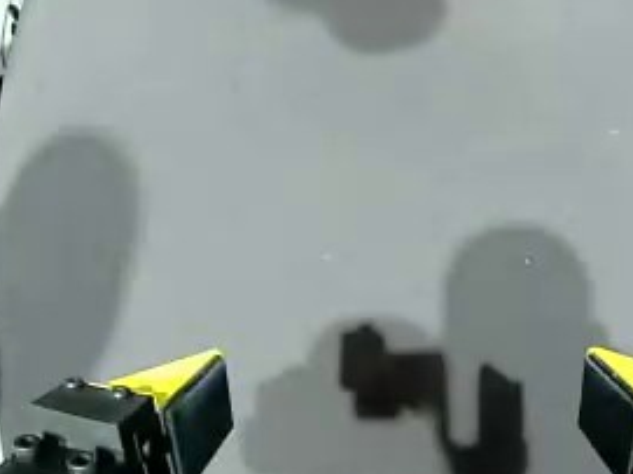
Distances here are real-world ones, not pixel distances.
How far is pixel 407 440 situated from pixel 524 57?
21.4 cm

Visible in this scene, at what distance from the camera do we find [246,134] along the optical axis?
0.274 m

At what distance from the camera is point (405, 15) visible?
267 mm

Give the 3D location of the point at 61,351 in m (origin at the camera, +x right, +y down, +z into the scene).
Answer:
(-0.161, 0.074, 0.276)

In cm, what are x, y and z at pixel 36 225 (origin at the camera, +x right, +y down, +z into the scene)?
(-19.1, -0.3, 29.8)

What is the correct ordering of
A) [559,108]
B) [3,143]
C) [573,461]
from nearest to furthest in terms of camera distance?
[573,461], [559,108], [3,143]

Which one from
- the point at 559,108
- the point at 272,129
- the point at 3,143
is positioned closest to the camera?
the point at 559,108

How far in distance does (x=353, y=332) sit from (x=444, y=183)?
88mm

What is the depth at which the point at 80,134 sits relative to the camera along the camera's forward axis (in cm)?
30.4

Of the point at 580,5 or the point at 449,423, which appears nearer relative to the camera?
the point at 449,423

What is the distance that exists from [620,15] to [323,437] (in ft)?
0.966

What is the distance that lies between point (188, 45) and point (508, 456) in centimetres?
30.1

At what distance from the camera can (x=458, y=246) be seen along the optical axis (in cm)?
23.6

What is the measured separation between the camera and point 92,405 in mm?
78

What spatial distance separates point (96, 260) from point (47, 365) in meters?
0.078

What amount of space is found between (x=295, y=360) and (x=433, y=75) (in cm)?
16.8

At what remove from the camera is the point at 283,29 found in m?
0.283

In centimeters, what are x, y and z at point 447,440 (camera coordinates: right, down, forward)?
(5.9, 9.9, 21.9)

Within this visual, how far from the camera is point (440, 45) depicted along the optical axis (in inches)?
10.17

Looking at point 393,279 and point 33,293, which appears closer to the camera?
point 393,279

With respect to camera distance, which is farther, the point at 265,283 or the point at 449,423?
the point at 265,283

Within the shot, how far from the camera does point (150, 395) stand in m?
0.089

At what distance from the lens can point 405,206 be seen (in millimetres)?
246
